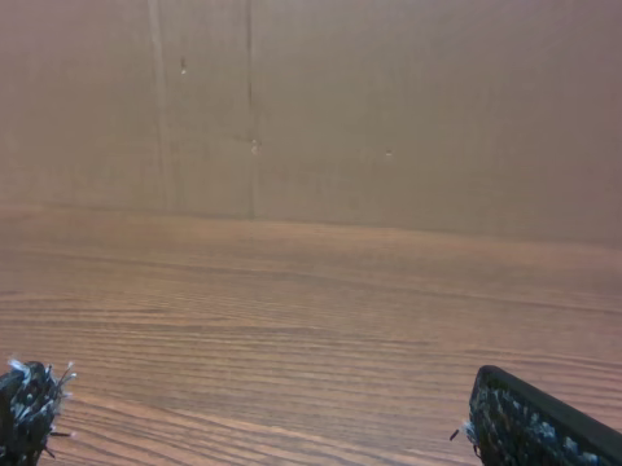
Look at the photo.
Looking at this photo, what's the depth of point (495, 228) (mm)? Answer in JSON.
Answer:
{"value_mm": 611}
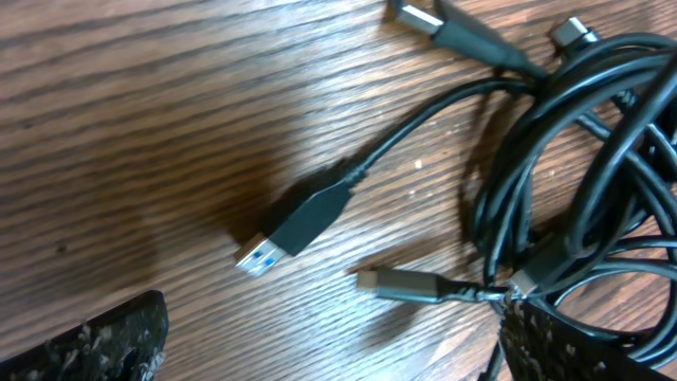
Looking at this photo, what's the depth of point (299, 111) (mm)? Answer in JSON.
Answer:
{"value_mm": 106}
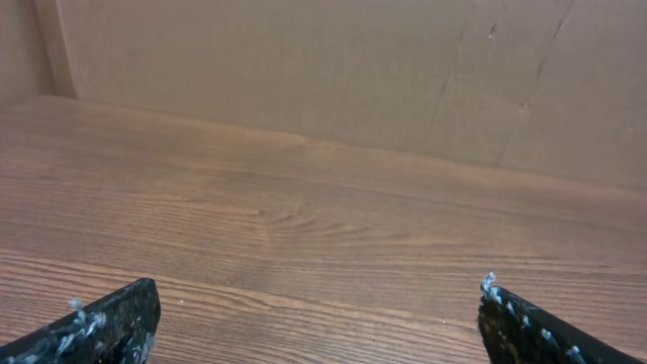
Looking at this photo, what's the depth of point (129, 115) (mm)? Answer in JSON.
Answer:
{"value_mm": 595}
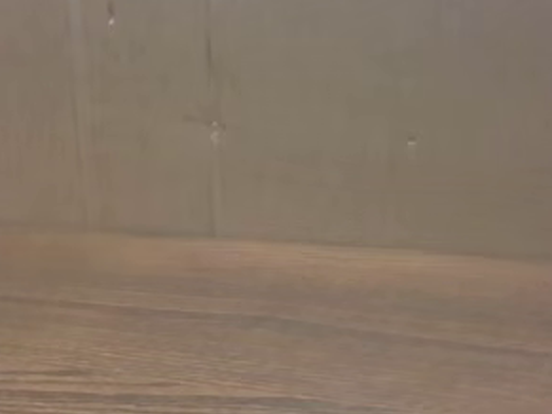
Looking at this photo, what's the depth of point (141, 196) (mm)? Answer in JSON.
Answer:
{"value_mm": 657}
